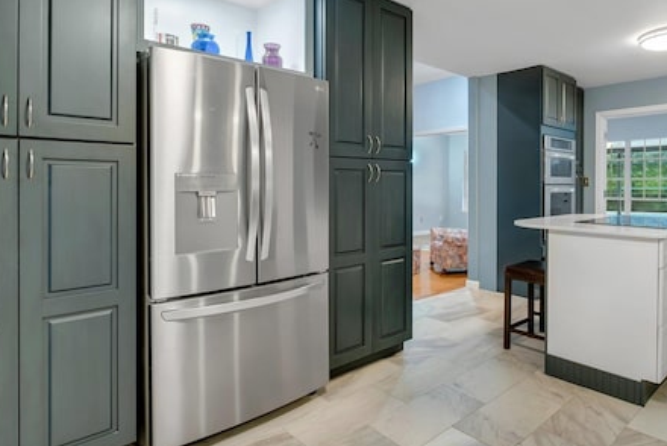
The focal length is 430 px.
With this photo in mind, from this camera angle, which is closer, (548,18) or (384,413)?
(384,413)

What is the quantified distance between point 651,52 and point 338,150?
3.26 meters

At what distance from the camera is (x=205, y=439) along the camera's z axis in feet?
7.18

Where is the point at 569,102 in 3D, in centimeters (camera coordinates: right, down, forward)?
(273, -139, 454)

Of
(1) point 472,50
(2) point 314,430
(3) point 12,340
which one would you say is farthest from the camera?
(1) point 472,50

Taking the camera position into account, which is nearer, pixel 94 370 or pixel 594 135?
pixel 94 370

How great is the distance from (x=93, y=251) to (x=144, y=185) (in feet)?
1.06

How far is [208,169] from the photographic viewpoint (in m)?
2.01

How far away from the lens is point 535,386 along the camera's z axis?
2.49 metres

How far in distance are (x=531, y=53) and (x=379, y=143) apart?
2201 millimetres

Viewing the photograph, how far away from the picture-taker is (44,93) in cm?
176

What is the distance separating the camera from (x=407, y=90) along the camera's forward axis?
9.63 feet

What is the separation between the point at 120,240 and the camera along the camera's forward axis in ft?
6.38

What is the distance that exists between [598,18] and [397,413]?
3.09 m

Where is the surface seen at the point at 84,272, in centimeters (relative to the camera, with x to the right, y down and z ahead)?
(-97, 19, 188)

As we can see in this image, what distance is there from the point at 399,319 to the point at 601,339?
4.16ft

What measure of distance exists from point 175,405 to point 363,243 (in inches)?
52.1

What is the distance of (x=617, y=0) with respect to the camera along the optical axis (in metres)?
2.60

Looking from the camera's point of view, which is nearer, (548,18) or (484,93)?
(548,18)

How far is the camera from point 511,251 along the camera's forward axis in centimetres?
449

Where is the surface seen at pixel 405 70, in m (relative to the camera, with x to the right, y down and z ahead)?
(0.52, -1.08, 2.92)

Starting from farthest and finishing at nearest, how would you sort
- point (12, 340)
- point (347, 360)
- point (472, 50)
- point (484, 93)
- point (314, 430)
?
point (484, 93) → point (472, 50) → point (347, 360) → point (314, 430) → point (12, 340)

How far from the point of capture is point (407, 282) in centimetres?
303
